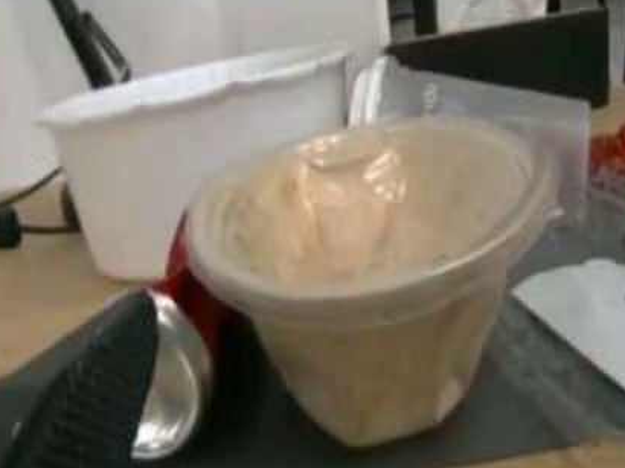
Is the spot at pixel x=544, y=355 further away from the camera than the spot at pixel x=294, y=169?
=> No
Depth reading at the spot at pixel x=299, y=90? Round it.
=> 18 inches
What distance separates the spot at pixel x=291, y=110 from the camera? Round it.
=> 18 inches
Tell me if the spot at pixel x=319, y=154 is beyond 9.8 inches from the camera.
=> Yes
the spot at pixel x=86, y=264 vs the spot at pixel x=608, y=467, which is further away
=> The spot at pixel x=86, y=264
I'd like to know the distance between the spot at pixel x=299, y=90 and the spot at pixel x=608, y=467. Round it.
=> 11 inches
